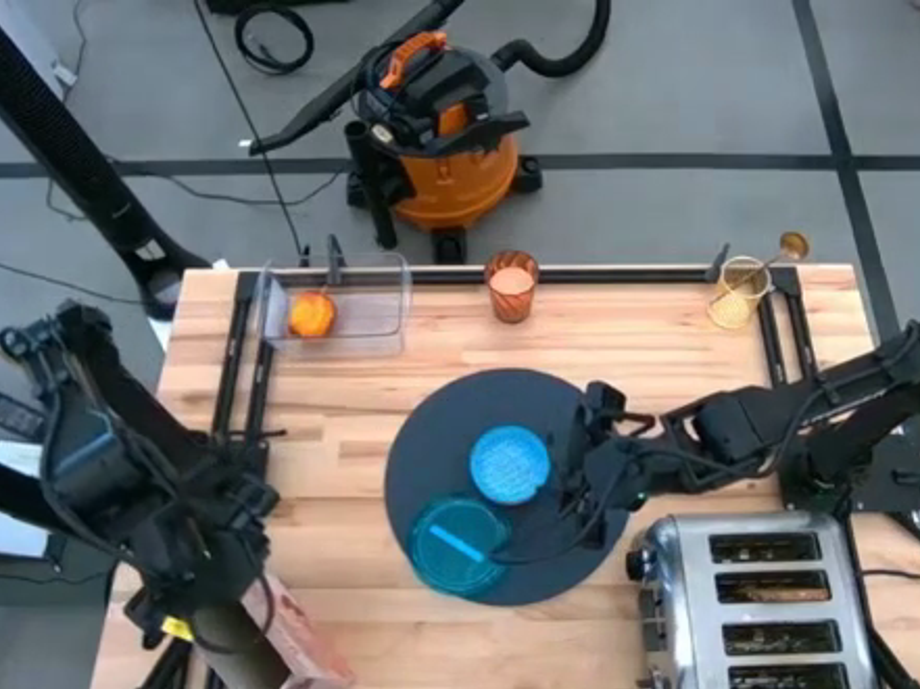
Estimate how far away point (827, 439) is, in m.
0.899
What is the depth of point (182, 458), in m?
0.878
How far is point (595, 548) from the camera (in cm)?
70.6
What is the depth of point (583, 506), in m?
0.724
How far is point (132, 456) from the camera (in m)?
0.558
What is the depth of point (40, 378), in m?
0.608
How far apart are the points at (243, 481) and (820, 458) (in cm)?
74.3
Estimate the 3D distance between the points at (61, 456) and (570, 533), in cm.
46.7
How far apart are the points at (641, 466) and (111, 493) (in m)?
0.449
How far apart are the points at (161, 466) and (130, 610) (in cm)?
18.5
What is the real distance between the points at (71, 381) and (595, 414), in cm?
51.3
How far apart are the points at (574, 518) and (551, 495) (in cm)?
6.1
